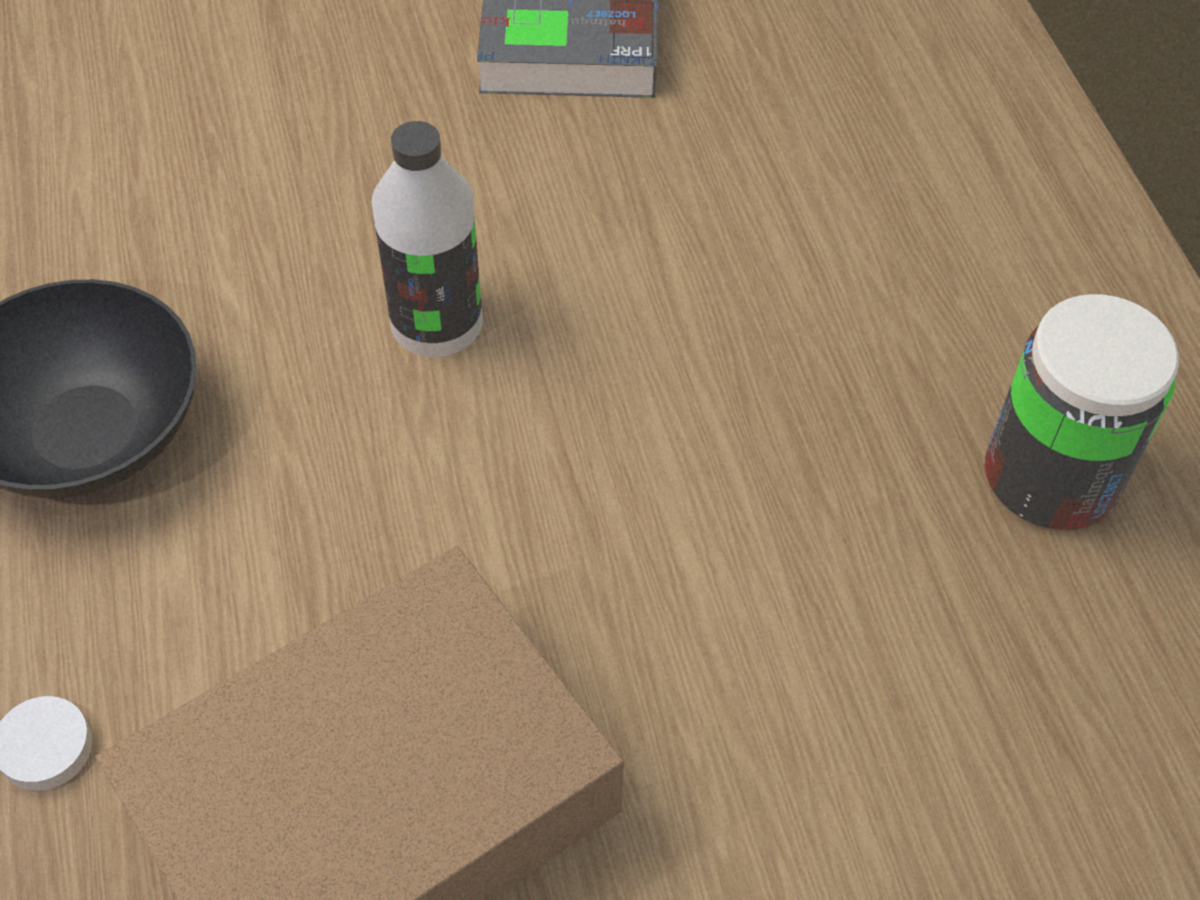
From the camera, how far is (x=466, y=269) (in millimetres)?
1047

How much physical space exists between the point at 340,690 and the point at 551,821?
0.447 ft

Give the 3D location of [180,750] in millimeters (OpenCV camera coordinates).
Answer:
(-225, 161, 857)

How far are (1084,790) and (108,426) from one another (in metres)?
0.656

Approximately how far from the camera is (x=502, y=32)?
1.241m

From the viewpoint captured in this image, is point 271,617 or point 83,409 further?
point 83,409

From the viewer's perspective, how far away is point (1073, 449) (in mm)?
951

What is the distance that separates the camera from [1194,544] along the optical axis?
102.2 cm

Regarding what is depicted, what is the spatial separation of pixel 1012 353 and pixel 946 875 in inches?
15.08

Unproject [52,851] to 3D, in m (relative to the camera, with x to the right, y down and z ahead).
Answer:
(-0.308, 0.226, 0.899)

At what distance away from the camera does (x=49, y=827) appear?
2.974 ft

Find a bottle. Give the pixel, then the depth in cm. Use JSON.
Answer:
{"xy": [427, 246], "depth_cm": 100.9}

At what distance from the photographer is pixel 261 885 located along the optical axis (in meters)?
0.816

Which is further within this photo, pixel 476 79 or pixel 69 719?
pixel 476 79

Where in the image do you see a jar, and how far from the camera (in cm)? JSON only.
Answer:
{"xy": [1081, 411], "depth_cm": 92.9}

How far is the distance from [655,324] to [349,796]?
1.387ft

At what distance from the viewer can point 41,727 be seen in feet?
3.041

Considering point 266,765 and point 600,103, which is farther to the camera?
point 600,103

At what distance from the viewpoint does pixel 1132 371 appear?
0.926 m
